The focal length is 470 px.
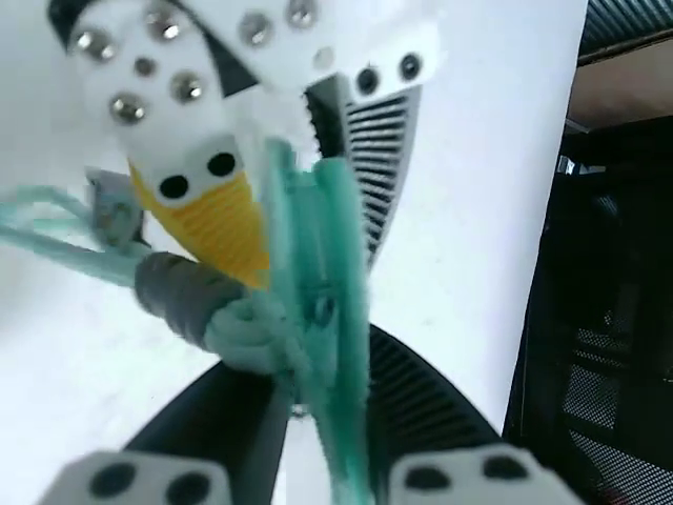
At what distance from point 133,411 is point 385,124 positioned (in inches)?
9.26

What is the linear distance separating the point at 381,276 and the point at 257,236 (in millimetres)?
254

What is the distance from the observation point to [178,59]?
4.16 inches

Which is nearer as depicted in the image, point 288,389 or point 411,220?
point 288,389

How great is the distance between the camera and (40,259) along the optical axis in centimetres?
23.5

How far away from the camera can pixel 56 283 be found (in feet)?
0.792

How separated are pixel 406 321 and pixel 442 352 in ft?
0.227

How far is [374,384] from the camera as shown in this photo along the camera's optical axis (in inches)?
4.25

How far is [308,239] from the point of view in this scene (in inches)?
4.54

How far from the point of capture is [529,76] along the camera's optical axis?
517 millimetres

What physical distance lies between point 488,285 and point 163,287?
435 millimetres

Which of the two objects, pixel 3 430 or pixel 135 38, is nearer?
pixel 135 38

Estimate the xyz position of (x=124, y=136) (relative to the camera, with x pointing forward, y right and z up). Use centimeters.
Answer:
(11.0, -5.2, 2.7)

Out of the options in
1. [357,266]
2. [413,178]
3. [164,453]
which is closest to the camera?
[164,453]

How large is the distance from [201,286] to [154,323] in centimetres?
17.5

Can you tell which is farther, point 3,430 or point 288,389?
point 3,430

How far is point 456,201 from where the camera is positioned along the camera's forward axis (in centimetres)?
45.9

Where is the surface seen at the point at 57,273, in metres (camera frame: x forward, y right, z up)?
(0.241, -0.147, -0.010)

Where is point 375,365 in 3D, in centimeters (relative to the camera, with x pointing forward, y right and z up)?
(11.4, 0.7, -2.7)

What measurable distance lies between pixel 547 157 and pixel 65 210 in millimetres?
505

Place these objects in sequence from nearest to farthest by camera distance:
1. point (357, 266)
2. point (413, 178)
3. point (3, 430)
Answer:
1. point (357, 266)
2. point (3, 430)
3. point (413, 178)

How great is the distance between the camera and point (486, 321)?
1.708 feet

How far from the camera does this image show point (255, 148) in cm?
31.1
